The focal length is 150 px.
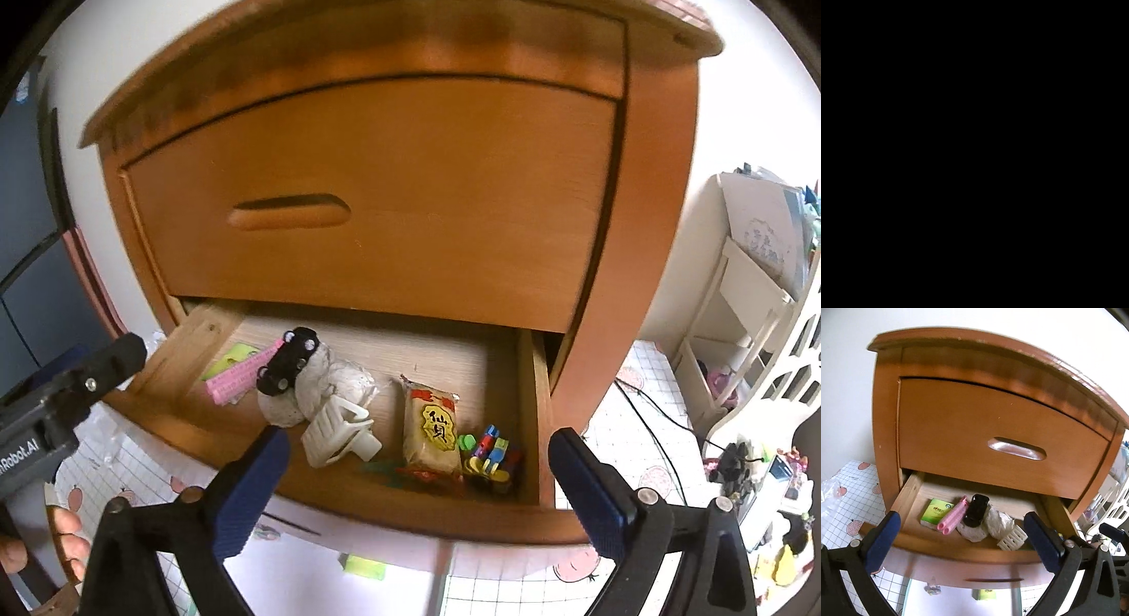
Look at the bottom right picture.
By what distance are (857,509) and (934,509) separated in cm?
37.7

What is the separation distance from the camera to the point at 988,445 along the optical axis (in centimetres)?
21.1

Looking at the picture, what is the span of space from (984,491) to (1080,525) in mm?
628

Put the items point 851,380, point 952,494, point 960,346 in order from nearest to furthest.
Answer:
1. point 960,346
2. point 952,494
3. point 851,380

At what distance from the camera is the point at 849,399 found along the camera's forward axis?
47.3cm

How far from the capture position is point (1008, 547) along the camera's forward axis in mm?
216

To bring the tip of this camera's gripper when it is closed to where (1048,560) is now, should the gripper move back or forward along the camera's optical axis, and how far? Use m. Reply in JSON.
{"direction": "back", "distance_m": 0.062}

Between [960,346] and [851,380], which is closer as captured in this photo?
[960,346]

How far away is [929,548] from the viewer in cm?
12.5

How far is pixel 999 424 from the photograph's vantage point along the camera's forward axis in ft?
0.641

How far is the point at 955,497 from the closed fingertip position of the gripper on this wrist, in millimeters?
216

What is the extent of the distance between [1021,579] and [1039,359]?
30.2 cm

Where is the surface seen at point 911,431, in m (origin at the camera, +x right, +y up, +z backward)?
(-0.093, 0.047, -0.198)

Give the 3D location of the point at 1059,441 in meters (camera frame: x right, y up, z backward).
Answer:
(0.137, 0.034, -0.204)

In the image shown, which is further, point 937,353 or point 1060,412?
point 1060,412

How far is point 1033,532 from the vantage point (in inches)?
3.62

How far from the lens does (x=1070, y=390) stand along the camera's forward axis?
16.0 cm

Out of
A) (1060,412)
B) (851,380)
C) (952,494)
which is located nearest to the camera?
(1060,412)

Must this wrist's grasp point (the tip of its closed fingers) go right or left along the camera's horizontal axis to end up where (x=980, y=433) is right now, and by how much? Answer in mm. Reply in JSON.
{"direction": "right", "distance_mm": 21}

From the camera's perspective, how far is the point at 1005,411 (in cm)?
18.6

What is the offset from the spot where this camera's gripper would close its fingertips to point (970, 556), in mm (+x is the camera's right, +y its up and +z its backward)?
(10, -55, 0)

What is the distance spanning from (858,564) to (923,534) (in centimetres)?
21.2

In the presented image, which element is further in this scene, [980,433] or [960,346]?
[980,433]

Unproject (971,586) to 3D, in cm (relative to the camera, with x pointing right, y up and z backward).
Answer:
(0.0, -21.1, -18.1)

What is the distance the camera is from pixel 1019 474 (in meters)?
0.234

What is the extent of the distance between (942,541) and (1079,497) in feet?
0.994

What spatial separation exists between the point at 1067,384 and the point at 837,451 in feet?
3.502
